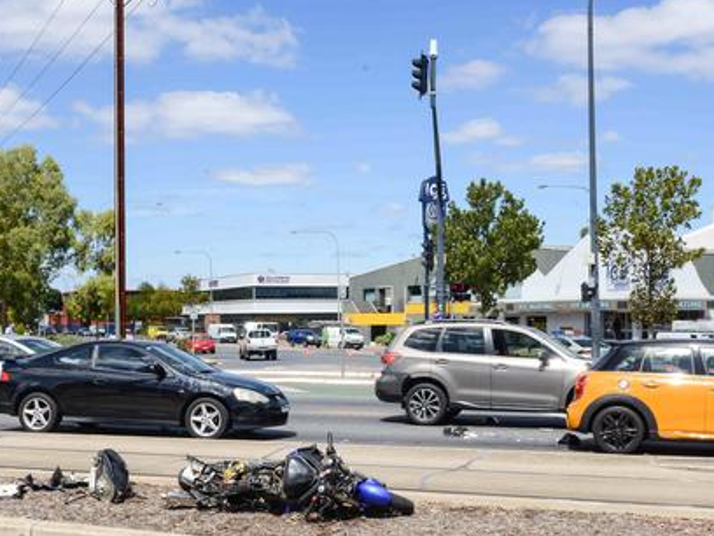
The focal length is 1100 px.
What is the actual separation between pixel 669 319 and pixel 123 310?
98.8ft

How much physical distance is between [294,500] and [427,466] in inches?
155

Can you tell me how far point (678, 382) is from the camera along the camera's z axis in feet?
43.9

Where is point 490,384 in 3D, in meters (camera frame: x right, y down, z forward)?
(2.05, 1.79, 16.85)

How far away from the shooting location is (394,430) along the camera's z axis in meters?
16.8

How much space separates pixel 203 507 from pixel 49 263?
200 feet

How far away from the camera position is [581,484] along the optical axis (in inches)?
429

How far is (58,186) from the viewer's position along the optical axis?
67291 mm

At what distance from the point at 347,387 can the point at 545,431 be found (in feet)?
40.6

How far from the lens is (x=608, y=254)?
164ft

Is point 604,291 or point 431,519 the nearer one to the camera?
point 431,519

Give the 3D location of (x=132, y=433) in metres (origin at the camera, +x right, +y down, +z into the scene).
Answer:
(-3.28, 2.41, 15.96)

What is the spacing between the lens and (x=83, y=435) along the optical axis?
1560cm

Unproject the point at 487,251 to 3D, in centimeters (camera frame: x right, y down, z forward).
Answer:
(804, -102, 6786)

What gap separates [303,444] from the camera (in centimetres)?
1464

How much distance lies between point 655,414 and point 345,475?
20.3ft

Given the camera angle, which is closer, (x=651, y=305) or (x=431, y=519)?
(x=431, y=519)

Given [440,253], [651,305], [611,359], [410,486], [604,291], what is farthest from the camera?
[604,291]

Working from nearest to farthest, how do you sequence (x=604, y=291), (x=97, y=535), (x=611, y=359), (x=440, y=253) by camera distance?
(x=97, y=535) < (x=611, y=359) < (x=440, y=253) < (x=604, y=291)

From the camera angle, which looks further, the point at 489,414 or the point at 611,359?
the point at 489,414

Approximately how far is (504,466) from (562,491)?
188 centimetres

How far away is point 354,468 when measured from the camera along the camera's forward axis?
11998 mm

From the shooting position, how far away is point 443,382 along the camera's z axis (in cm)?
1716
